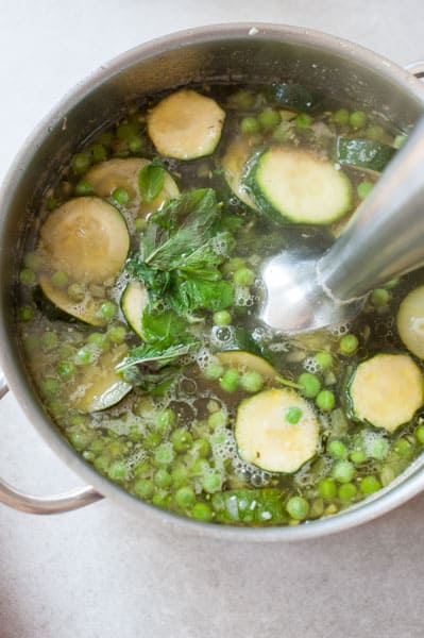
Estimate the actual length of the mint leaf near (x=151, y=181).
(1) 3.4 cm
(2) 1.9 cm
(2) 1.9 cm
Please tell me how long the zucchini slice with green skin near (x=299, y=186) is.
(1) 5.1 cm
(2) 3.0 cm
(1) 5.1 cm
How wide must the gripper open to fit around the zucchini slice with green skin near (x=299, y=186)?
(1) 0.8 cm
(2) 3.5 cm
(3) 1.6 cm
(2) 3.5 cm
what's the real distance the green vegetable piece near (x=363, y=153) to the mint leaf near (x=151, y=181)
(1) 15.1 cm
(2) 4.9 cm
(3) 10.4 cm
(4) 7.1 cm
(3) 10.4 cm
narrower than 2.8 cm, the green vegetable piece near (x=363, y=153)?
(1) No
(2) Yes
(2) Yes
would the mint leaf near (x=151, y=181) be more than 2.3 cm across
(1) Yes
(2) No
(2) No
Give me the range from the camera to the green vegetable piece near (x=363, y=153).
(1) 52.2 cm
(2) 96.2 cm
(1) 52.2 cm
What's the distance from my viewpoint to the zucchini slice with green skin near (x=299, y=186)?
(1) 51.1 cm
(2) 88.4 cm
(1) 51.1 cm
